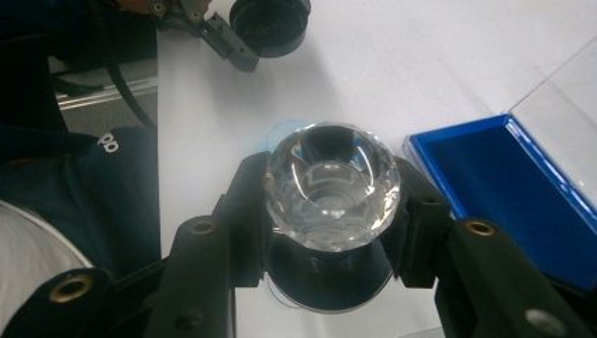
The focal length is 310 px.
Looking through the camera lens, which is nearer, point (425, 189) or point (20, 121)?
point (425, 189)

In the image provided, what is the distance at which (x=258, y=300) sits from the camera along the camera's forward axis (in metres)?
0.178

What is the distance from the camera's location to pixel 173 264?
61mm

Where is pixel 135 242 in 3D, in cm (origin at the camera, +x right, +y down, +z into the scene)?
(-12.1, 5.5, 22.7)

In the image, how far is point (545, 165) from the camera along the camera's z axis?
0.206 meters

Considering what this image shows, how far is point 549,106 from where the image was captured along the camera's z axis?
256mm

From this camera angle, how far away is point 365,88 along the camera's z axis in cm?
27.1

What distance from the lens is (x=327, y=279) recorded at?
3.60 inches

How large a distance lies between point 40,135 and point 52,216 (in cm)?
8.4

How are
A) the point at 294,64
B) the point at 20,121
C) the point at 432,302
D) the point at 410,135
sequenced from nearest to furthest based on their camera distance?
1. the point at 432,302
2. the point at 410,135
3. the point at 294,64
4. the point at 20,121

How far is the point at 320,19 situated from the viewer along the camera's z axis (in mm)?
327

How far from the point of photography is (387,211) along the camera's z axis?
0.271 feet

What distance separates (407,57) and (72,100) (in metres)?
1.382

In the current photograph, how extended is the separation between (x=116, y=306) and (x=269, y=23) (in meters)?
0.199

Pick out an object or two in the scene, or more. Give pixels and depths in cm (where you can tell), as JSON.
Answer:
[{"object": "cap", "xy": [272, 24], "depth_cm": 21.2}, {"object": "clear glass lens", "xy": [331, 183]}]

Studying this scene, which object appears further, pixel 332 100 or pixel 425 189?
pixel 332 100

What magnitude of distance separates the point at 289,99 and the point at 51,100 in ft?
1.006

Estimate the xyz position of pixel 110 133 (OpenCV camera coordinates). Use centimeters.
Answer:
(-17.6, -3.4, 28.6)
